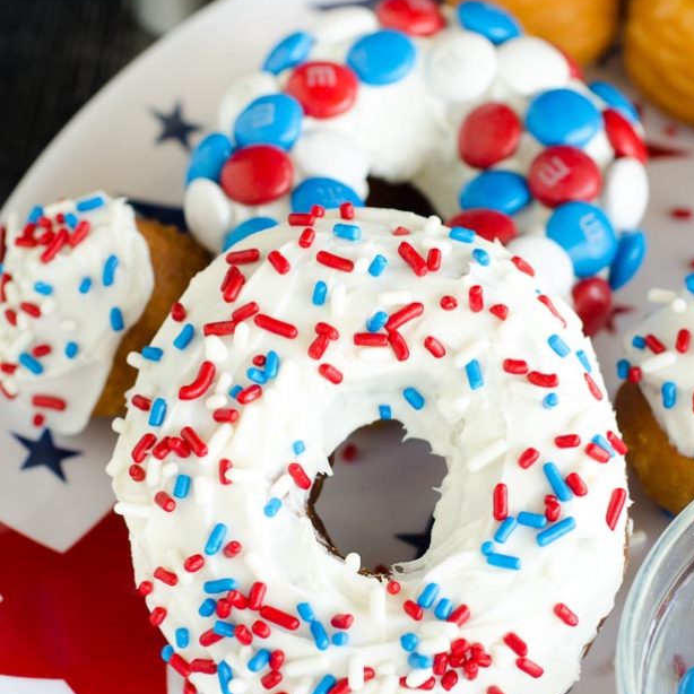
Question: Estimate the camera's range to the mini frosted donut @ <280, 433>. Report lengths in cm. Format: JSON
Answer: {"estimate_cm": 32.6}

Question: Estimate the camera's range to the fried dough ball @ <162, 297>. Report lengths in cm. Format: JSON
Answer: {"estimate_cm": 37.1}

Question: Estimate the camera's range to the red m&m candy @ <323, 88>. Report lengths in cm. Format: JSON
Answer: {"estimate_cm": 37.5}

Question: Estimate the camera's range to the point at <692, 193>. Report lengths in cm. Format: JSON
Answer: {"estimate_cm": 41.7}

Question: Estimate the camera's range to the point at <331, 317>. Report lengths in cm. Format: JSON
Answer: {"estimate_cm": 33.0}

